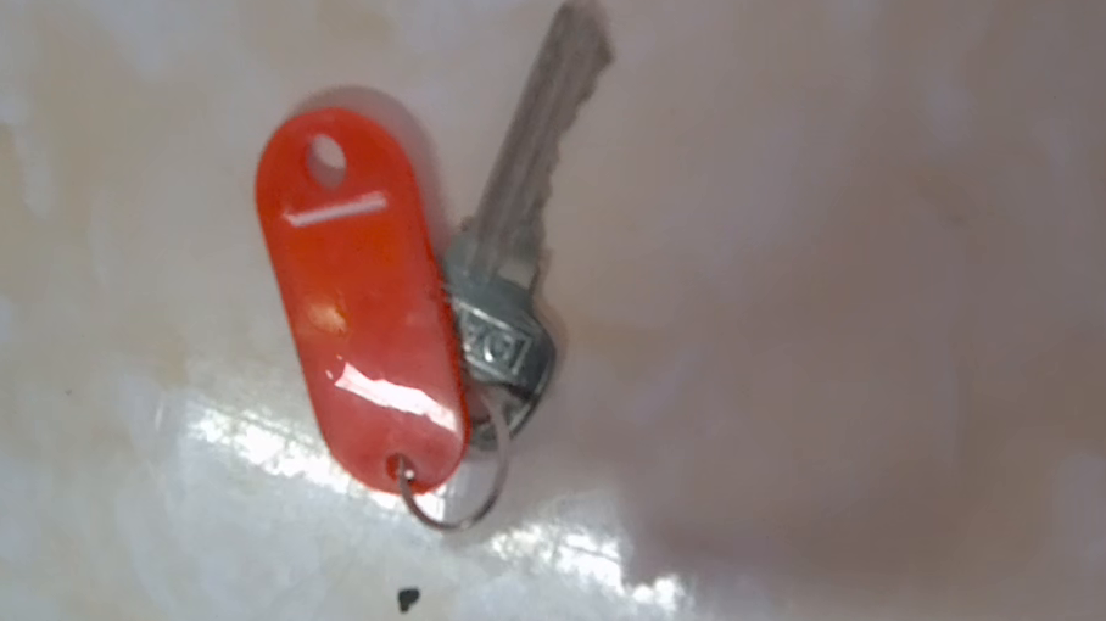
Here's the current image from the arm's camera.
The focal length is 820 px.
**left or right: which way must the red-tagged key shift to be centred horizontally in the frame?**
right

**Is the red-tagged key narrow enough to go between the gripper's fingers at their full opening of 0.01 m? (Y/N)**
N

